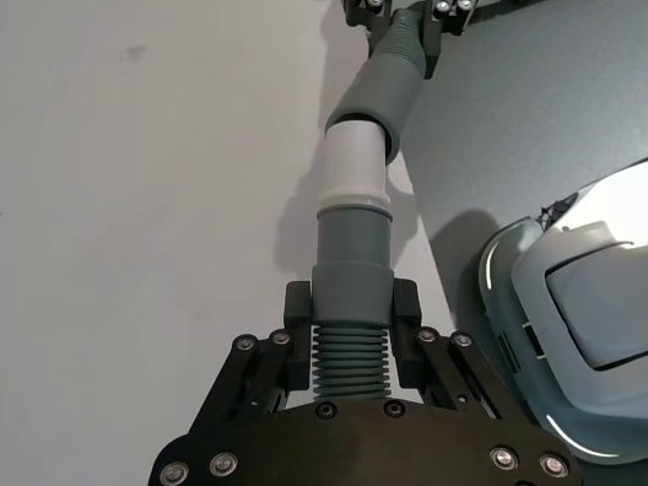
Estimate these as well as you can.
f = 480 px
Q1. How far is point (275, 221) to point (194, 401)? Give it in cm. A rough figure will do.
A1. 13 cm.

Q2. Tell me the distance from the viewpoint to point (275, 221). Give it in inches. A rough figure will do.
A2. 14 in.

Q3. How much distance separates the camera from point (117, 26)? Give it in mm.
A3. 413 mm.

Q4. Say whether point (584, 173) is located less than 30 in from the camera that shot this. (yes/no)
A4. No.

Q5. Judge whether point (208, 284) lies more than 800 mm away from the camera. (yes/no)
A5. No.

